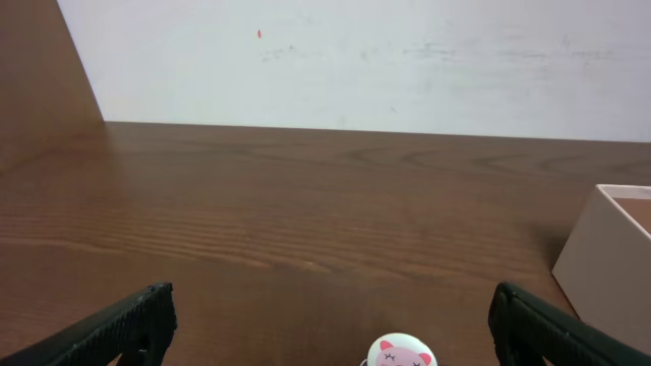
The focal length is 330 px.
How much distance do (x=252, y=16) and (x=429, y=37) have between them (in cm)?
28.2

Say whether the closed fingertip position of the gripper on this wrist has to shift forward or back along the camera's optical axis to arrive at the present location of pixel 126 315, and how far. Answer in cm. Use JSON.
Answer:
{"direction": "back", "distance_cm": 2.0}

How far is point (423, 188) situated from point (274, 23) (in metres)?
0.351

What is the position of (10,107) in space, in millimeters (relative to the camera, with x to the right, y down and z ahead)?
(-485, -117, 500)

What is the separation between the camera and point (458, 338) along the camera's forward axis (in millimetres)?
263

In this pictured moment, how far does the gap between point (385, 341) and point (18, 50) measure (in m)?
0.663

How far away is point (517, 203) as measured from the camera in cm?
41.6

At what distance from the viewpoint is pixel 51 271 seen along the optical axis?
12.82 inches

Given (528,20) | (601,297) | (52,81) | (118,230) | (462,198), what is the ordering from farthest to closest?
1. (52,81)
2. (528,20)
3. (462,198)
4. (118,230)
5. (601,297)

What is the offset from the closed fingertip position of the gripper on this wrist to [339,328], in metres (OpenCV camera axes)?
(0.010, 0.086, 0.176)

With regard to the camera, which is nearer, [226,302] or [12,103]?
[226,302]

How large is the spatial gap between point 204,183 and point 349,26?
0.326m

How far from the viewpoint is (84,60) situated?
608mm

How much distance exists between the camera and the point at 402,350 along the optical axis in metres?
0.244

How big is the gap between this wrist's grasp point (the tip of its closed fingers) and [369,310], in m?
0.209

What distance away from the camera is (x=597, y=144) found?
55.8 cm

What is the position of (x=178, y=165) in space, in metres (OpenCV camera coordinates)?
(-0.232, -0.029, 0.511)

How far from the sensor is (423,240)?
14.18 inches

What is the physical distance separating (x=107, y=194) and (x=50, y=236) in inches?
3.41

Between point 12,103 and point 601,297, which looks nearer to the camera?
point 601,297

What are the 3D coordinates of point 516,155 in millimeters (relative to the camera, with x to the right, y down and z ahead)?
(303, -46, 528)

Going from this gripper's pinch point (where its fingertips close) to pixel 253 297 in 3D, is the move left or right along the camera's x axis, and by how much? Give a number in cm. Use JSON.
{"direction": "left", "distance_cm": 6.6}

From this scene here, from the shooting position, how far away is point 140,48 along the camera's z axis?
582 mm

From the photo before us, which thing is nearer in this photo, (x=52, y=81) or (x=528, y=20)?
(x=528, y=20)

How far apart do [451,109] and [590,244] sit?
34.1cm

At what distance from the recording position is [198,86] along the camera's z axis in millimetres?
605

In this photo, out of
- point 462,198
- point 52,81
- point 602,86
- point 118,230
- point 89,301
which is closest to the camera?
point 89,301
